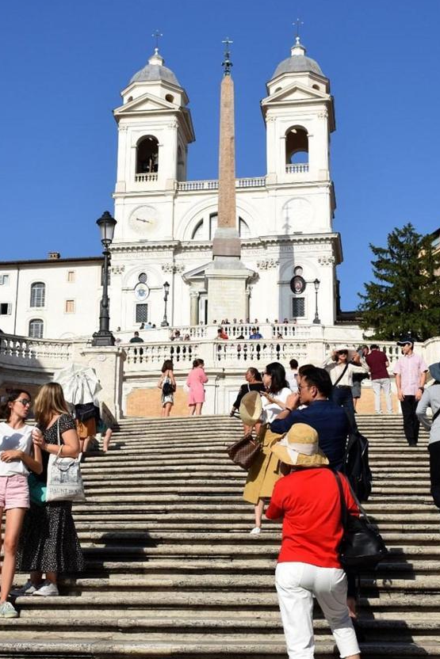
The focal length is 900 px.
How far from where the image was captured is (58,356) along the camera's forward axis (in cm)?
2880

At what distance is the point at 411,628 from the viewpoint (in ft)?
21.1

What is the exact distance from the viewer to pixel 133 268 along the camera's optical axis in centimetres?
6323

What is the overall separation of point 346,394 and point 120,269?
5468 cm

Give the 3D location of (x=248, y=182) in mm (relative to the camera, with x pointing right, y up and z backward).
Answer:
(2044, 10504, -65086)

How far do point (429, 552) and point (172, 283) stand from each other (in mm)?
55165

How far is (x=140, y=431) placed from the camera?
677 inches

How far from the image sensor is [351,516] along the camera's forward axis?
558 cm

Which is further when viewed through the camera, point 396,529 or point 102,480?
point 102,480

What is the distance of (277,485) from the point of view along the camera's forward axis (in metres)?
5.60

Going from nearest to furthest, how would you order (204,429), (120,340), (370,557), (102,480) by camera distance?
(370,557), (102,480), (204,429), (120,340)

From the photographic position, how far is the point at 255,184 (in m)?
64.8

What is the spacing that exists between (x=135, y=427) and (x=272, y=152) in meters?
50.0

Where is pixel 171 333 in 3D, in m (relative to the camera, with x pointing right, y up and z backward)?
(-1.73, -0.13, -32.29)

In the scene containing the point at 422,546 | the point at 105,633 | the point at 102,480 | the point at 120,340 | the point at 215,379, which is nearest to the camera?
the point at 105,633

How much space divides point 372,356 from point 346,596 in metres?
13.0

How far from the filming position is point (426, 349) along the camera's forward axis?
2621 centimetres

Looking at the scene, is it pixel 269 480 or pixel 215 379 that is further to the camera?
pixel 215 379

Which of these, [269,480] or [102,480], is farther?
[102,480]

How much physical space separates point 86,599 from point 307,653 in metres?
2.55

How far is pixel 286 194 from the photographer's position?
2507 inches

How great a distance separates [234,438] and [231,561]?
22.2ft

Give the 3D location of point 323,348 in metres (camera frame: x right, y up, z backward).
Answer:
(3.15, -0.60, -27.50)
